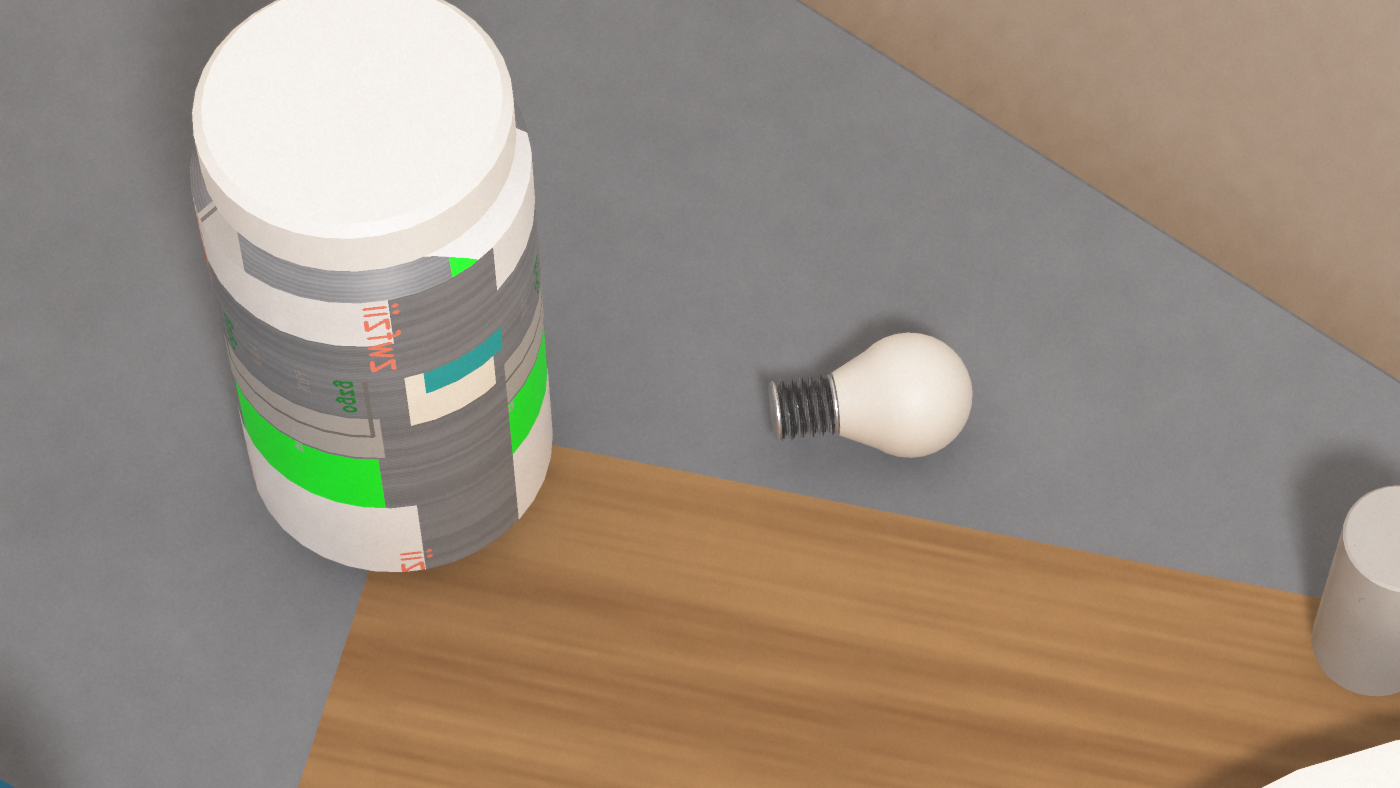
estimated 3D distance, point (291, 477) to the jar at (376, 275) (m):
0.083
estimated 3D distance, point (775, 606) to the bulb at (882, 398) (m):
0.051
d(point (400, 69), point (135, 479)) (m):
0.149
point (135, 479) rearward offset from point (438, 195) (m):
0.120
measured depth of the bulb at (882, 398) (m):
0.771
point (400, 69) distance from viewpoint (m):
0.685
